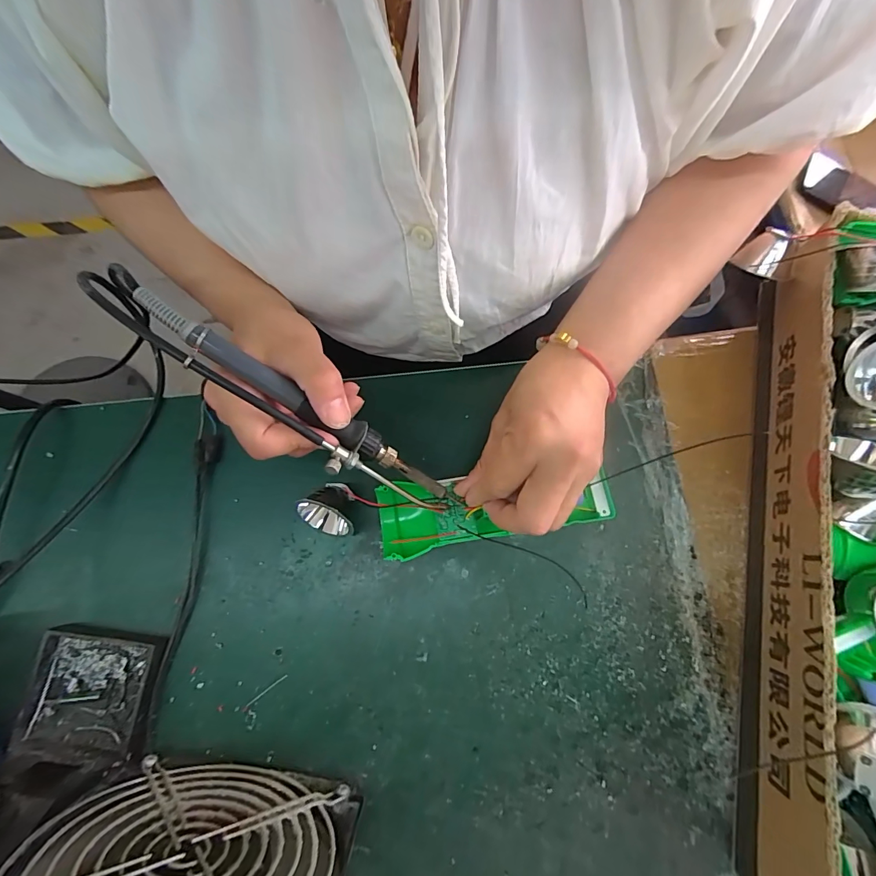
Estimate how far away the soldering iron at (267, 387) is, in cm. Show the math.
Edge pixels: (83, 271), (443, 505)
True size across the view: about 23.7 cm
Size in pixels = sqrt((443 - 83)^2 + (505 - 271)^2) = 429 px
Focal length: about 410 px
Depth = focal length * true size / size in pixels = 410 * 23.7 / 429 = 22.7 cm
